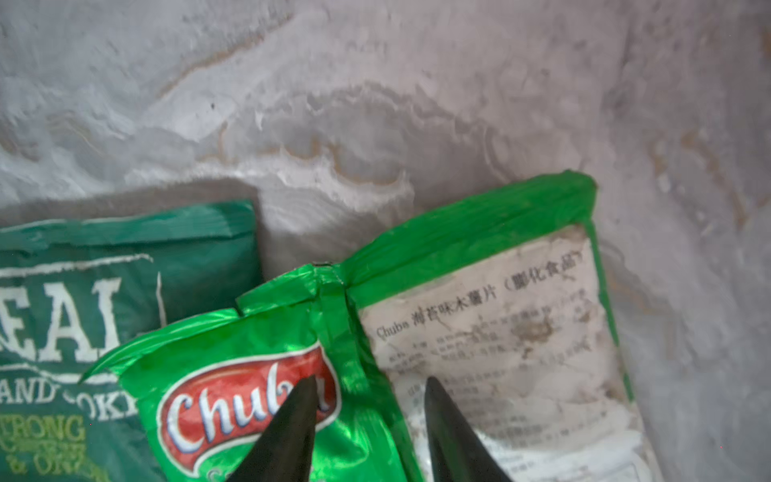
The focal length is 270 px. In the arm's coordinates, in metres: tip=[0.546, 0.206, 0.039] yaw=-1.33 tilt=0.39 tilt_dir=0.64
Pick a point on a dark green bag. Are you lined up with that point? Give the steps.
Dark green bag: at (97, 280)
Spot straight below the gripper: (372, 391)
Error right in the picture: about -0.116 m
Error up in the picture: about 0.031 m
Picture right, in the arm's axes = (cos(yaw), sin(yaw)) = (cos(-1.33), sin(-1.33)) = (0.238, -0.971)
Picture up, in the arm's axes = (-sin(yaw), cos(yaw)) = (0.971, 0.238)
Move = error right * picture right + error up * picture up = -0.116 * (0.238, -0.971) + 0.031 * (0.971, 0.238) = (0.002, 0.120) m
New position = tip + move = (0.546, 0.206) + (0.002, 0.120) = (0.548, 0.326) m
Length of the move = sqrt(0.002^2 + 0.120^2) = 0.120 m
Lined up (within 0.02 m)? 0.120 >= 0.02, so no
